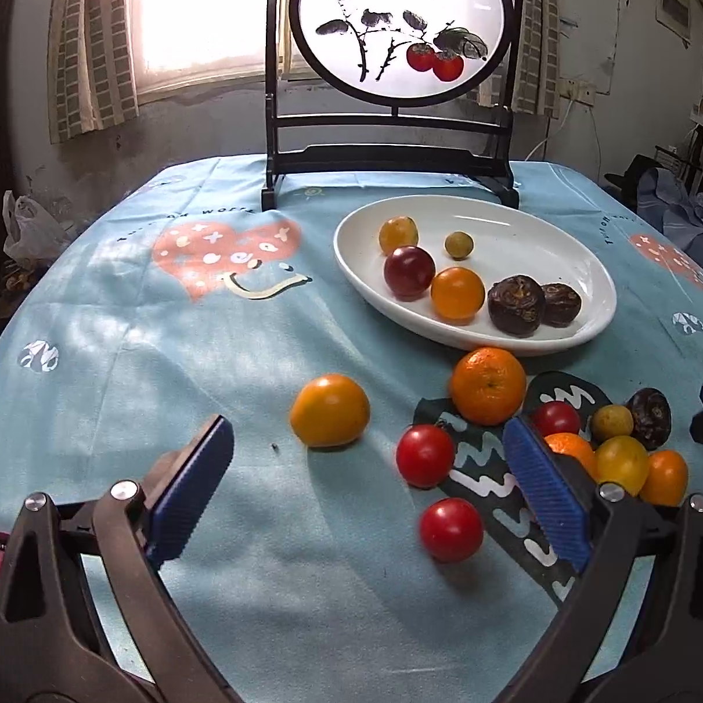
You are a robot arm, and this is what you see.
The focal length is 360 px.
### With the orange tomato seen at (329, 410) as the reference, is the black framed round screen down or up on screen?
up

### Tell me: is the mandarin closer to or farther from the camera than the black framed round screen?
closer

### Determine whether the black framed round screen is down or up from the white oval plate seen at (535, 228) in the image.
up

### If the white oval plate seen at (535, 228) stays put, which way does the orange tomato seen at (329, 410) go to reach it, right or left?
right

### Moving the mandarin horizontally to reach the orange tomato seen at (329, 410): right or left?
left

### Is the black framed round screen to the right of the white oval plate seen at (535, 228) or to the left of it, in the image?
left

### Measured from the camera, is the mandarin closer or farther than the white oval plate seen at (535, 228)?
closer

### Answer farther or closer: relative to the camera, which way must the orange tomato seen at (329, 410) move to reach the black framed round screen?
farther

